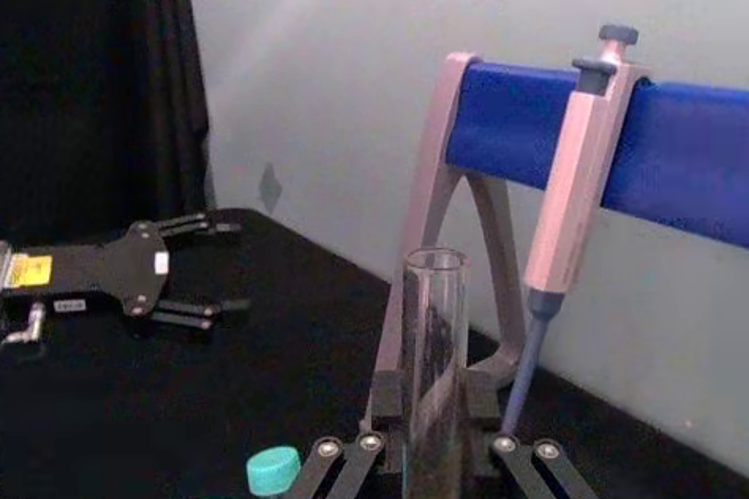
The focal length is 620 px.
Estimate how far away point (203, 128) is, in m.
1.009
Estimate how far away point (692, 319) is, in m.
0.431
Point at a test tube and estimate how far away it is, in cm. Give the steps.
Position in the image: (433, 315)
Edges: (403, 381), (463, 381)
Size in the image = 463 - 403 = 60 px
True size ≈ 1.4 cm
Distance = focal length · true size / size in the image = 620 · 1.4 / 60 = 14.5 cm
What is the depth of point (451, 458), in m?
0.142
